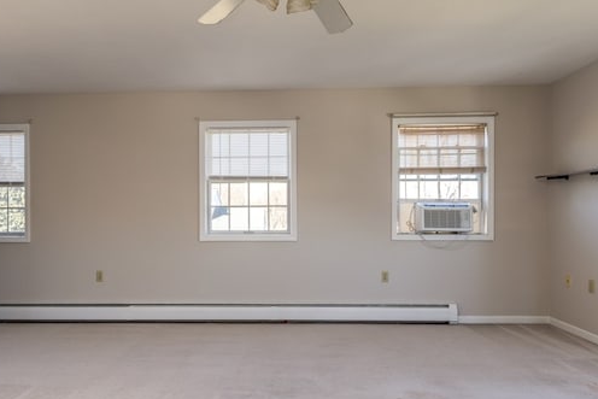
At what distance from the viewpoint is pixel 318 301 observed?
13.7 ft

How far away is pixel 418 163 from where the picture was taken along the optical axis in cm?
433

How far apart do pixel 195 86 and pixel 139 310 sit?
95.7 inches

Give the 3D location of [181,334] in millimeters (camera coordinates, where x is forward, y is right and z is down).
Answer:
(3630, -1125, 1289)

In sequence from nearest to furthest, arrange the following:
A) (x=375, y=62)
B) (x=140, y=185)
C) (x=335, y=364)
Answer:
(x=335, y=364) → (x=375, y=62) → (x=140, y=185)

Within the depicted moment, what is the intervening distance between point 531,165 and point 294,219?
2520 millimetres

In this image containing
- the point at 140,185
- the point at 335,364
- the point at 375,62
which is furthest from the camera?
the point at 140,185

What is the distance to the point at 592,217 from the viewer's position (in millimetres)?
3703

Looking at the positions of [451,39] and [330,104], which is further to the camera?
[330,104]

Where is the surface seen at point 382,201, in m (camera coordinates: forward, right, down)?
(4.28, 0.88, 0.03)

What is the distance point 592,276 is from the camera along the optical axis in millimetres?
3681

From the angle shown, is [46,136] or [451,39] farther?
[46,136]

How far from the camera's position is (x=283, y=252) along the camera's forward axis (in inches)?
166

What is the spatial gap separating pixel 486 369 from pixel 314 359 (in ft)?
4.12

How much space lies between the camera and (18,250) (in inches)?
160

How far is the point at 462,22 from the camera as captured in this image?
2.85m

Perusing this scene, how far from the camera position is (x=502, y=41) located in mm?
3199

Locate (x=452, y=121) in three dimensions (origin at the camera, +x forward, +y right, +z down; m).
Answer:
(4.32, 1.60, -0.81)

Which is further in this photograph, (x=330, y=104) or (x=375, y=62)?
(x=330, y=104)

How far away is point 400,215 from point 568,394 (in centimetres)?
215

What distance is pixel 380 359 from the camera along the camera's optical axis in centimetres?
307

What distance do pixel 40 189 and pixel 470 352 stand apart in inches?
178

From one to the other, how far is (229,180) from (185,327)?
1.61 meters
